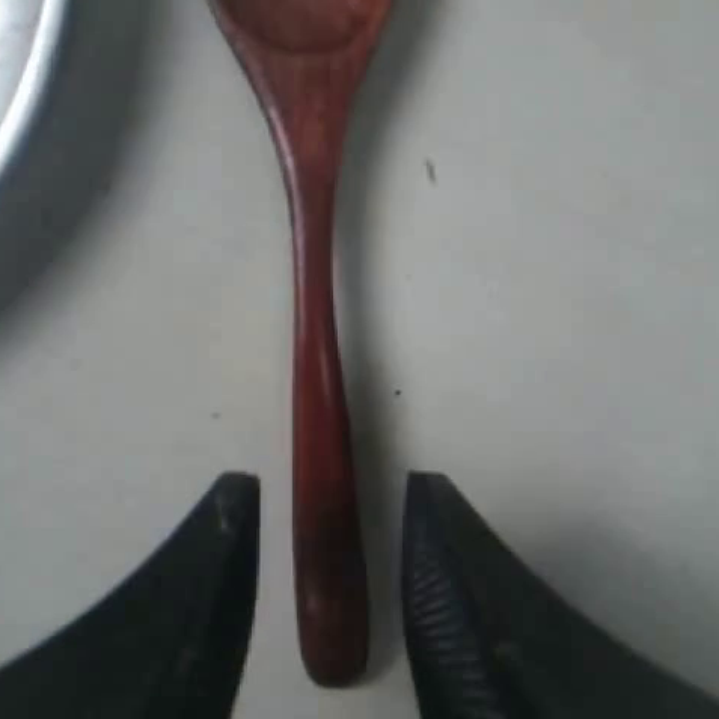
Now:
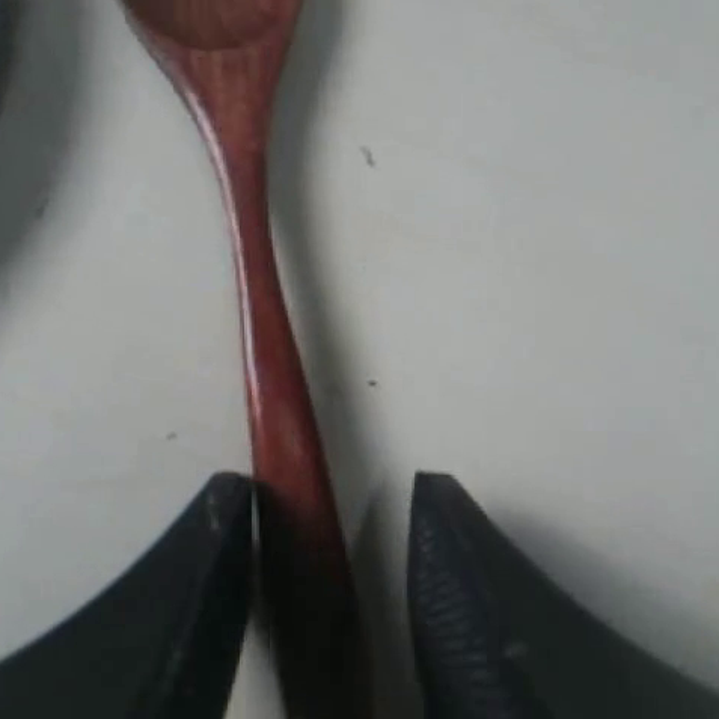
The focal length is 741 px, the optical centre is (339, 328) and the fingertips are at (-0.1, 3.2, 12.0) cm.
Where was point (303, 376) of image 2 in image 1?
[343, 388]
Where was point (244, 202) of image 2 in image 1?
[311, 222]
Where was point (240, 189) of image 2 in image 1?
[308, 207]
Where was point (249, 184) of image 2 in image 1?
[317, 206]
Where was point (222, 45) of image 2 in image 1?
[305, 49]
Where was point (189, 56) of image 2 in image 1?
[272, 57]
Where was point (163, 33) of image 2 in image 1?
[248, 26]
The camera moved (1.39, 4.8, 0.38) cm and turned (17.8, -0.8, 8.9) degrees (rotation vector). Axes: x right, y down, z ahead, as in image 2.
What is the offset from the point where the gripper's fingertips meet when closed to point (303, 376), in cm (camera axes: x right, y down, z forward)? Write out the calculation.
Same point in image 1: (343, 388)
Lens distortion: small
Without the rotation = (343, 388) rotated by (-17.8, 0.8, -8.9) degrees = (383, 631)
Disparity in y = 631 − 376 = 255 px
Pixels from centre = 631 − 328 = 303 px
Depth = (focal length × move down − pixels from centre × move ahead) ÷ disparity = (741 × 4.8 − 303 × 0.38) ÷ 255 = (3556.8 − 115.14) ÷ 255 = 3441.66 ÷ 255 = 13.5 cm
Right of the camera = (x − centre x) × depth ÷ focal length = (303 − 339) × 13.5 ÷ 741 = -0.7 cm
Down from the camera = (y − centre y) × depth ÷ focal length = (376 − 328) × 13.5 ÷ 741 = 0.9 cm
Offset = (right, down, depth) − fingertips = (-0.7, 0.9, 13.5) − (-0.1, 3.2, 12.0) = (-0.6, -2.3, 1.5) cm
Would closing now pinch that exact spot? no
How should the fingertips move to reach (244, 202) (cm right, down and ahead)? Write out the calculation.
Same point in image 1: (311, 222)
Lens distortion: small
Without the rotation = (311, 222) rotated by (-17.8, 0.8, -8.9) degrees = (323, 458)
Disparity in y = 458 − 202 = 256 px
Pixels from centre = 458 − 328 = 130 px
Depth = (focal length × move down − pixels from centre × move ahead) ÷ disparity = (741 × 4.8 − 130 × 0.38) ÷ 256 = (3556.8 − 49.4) ÷ 256 = 3507.4 ÷ 256 = 13.7 cm
Right of the camera = (x − centre x) × depth ÷ focal length = (244 − 339) × 13.7 ÷ 741 = -1.8 cm
Down from the camera = (y − centre y) × depth ÷ focal length = (202 − 328) × 13.7 ÷ 741 = -2.3 cm
Offset = (right, down, depth) − fingertips = (-1.8, -2.3, 13.7) − (-0.1, 3.2, 12.0) = (-1.7, -5.5, 1.7) cm
Would closing now pinch that exact spot? no
